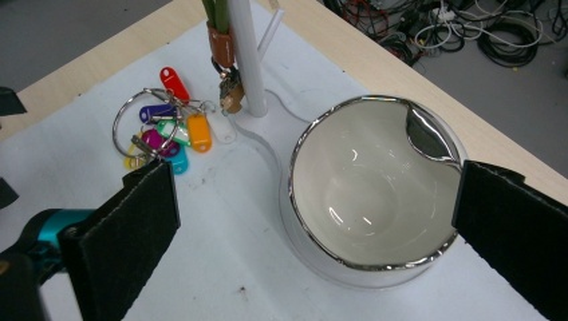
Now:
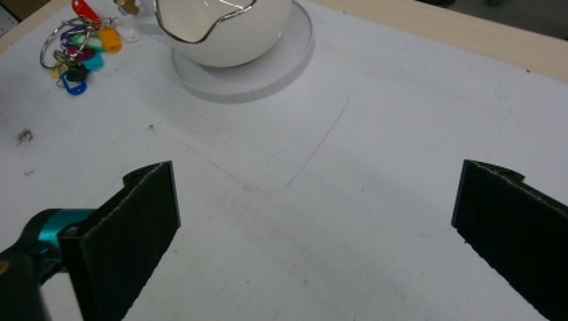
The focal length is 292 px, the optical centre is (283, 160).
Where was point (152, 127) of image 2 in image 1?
[243, 290]
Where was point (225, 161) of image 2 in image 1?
out of view
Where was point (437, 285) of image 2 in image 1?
out of view
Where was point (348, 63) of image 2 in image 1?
[487, 270]
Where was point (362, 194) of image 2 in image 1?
out of view
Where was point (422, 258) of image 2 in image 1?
out of view
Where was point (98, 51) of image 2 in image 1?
[183, 146]
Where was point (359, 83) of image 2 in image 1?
[499, 308]
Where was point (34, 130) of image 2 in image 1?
hidden
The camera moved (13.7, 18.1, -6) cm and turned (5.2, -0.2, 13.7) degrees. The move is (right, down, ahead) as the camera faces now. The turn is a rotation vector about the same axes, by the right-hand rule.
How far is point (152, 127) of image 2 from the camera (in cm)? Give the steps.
Same point in image 1: (243, 290)
Lens distortion: small
Corrected for the turn = (243, 290) rotated by (-5.2, 0.2, -13.7) degrees = (279, 329)
Shift in y = 329 - 127 = 202 px
Pixels from centre = 329 - 160 = 169 px
Depth = (focal length * move down - pixels from centre * move ahead) / shift = (292 * 18.1 - 169 * (-6)) / 202 = (5285.2 - (-1014)) / 202 = 6299.2 / 202 = 31.2 cm
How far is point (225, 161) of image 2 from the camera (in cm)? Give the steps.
Same point in image 1: out of view, so can't triangulate
Depth by eye ~ 27.8 cm
